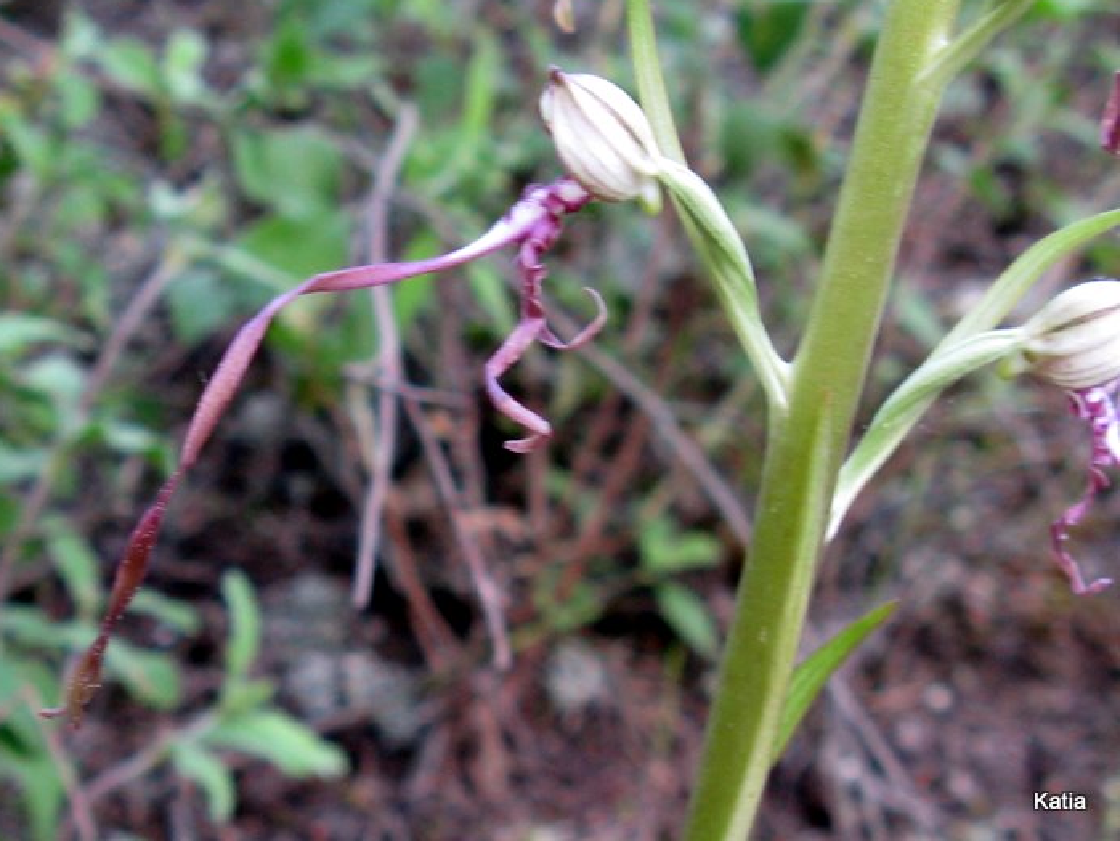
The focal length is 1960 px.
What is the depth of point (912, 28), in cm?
14.0
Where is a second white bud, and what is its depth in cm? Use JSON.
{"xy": [602, 138], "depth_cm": 14.3}
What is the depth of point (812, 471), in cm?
14.0
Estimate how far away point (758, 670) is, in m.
0.146
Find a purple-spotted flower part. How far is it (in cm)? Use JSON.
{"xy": [239, 352], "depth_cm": 13.7}
